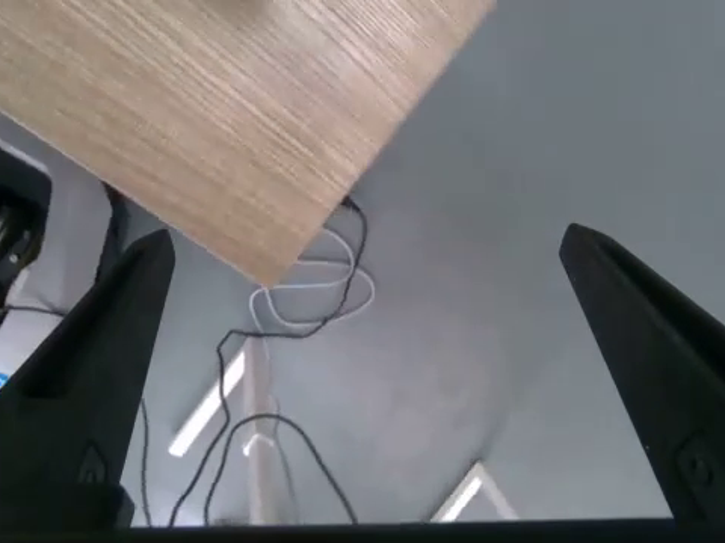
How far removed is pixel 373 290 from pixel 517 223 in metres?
0.34

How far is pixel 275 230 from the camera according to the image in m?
0.30

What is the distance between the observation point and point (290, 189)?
294 millimetres

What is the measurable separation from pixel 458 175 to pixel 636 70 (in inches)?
16.48

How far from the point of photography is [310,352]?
104.0cm

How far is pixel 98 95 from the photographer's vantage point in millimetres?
248

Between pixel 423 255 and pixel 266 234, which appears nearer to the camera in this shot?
pixel 266 234

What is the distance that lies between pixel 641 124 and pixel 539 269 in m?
0.36

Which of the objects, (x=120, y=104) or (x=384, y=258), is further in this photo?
(x=384, y=258)

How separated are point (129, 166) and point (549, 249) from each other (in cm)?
100.4

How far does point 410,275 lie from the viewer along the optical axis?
1.04 m

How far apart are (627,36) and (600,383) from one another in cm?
79.0

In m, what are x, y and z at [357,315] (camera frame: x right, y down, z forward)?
(-0.013, 0.093, 1.044)

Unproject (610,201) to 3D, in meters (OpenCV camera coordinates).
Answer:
(0.536, -0.153, 1.103)

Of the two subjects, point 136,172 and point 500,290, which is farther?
point 500,290

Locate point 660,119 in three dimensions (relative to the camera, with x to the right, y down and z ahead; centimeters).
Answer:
(62.3, -31.9, 107.2)

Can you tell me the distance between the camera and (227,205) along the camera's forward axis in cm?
28.5

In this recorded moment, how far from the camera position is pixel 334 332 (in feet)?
3.42

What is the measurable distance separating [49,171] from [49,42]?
54.7 cm

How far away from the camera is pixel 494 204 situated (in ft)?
3.43

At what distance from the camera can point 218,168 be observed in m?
0.28
